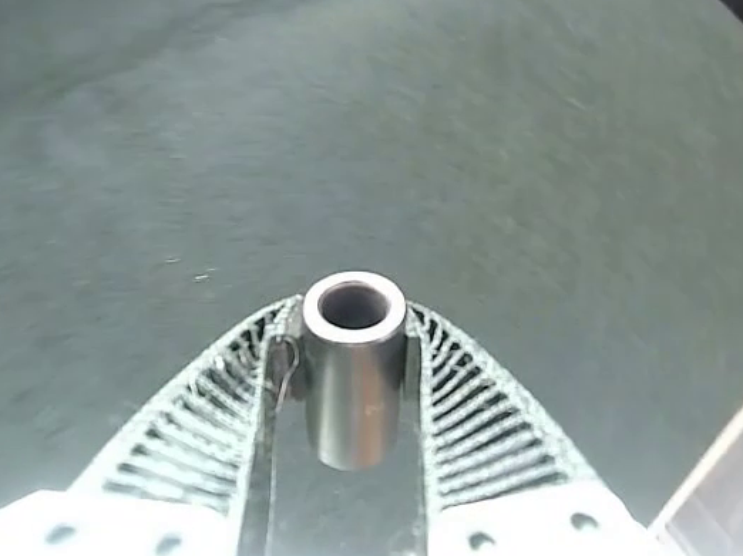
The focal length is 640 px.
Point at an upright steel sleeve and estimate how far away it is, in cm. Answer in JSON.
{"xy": [353, 370], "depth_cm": 12.1}
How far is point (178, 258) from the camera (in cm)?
25.9
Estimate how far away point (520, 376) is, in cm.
27.8
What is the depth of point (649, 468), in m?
0.28
